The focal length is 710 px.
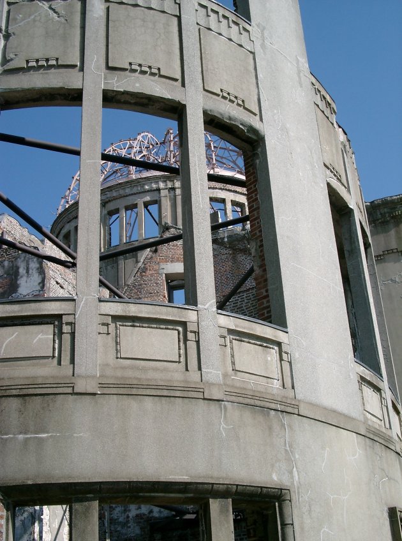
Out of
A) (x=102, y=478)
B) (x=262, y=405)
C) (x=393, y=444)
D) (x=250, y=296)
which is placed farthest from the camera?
(x=250, y=296)

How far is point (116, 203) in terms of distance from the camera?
132ft

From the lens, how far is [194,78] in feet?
31.9

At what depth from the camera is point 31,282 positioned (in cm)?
1989

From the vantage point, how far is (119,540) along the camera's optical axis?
20.4m

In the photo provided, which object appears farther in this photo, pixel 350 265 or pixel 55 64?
pixel 350 265

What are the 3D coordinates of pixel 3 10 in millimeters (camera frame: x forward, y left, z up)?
(9445, 2621, 3451)

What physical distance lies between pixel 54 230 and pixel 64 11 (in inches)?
1354

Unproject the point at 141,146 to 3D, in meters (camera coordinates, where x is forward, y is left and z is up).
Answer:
(39.88, 3.34, 6.95)

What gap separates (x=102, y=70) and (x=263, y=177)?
2.67 m

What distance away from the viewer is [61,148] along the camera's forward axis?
11164mm

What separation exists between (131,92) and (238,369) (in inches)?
150

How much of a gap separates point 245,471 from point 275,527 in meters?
0.80

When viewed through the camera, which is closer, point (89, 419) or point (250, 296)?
point (89, 419)

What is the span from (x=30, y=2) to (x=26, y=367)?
5.12 meters

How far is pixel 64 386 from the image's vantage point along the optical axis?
286 inches

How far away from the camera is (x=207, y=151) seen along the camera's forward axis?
38.2m

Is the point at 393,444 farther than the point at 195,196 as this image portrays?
Yes

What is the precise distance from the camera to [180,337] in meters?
8.10

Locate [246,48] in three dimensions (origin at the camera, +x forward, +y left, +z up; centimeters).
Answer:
(1070, -69, 333)

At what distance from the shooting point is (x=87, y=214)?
8.27 meters

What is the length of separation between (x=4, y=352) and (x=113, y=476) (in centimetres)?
174

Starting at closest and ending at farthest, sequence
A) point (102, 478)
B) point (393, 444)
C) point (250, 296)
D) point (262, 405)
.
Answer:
point (102, 478)
point (262, 405)
point (393, 444)
point (250, 296)
